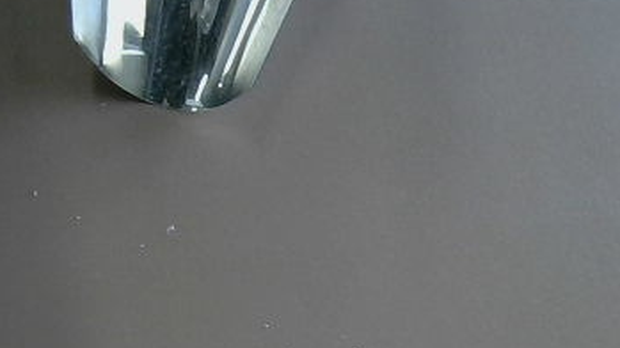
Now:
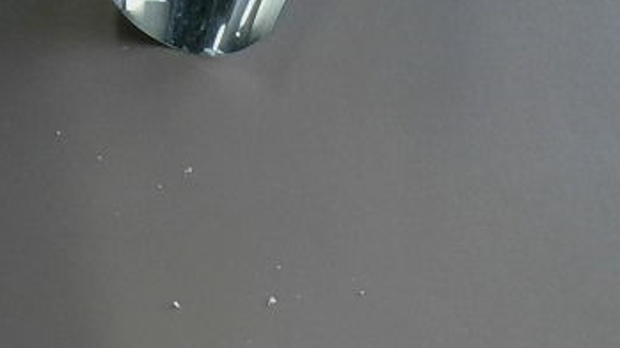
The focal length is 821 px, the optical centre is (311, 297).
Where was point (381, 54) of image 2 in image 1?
[367, 104]
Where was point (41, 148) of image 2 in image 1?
[17, 209]
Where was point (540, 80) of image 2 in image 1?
[531, 127]
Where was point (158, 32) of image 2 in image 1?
[137, 88]
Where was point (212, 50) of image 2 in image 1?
[193, 103]
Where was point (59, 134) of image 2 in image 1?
[36, 194]
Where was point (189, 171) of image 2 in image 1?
[172, 229]
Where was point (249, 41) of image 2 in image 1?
[232, 94]
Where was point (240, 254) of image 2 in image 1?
[227, 313]
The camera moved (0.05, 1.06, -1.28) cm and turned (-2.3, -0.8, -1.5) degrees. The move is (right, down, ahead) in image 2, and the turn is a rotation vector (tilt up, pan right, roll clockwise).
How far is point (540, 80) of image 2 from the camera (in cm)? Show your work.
Match in image 1: (531, 127)
Lens distortion: small
With the camera's turn undone = (531, 127) rotated by (2.3, 0.8, 1.5) degrees = (550, 98)
Parallax in y = 98 - 80 = 18 px
Pixels from centre = 98 - 297 = -199 px
Depth = (focal length × move down - pixels from centre × move ahead) / parallax = (821 × 1.06 - (-199) × (-1.28)) / 18 = (870.26 - 254.72) / 18 = 615.54 / 18 = 34.2 cm
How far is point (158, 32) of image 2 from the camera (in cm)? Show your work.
Match in image 1: (137, 88)
Lens distortion: small
With the camera's turn undone = (137, 88) rotated by (2.3, 0.8, 1.5) degrees = (153, 49)
Parallax in y = 49 - 32 = 17 px
Pixels from centre = 49 - 297 = -248 px
Depth = (focal length × move down - pixels from centre × move ahead) / parallax = (821 × 1.06 - (-248) × (-1.28)) / 17 = (870.26 - 317.44) / 17 = 552.82 / 17 = 32.5 cm
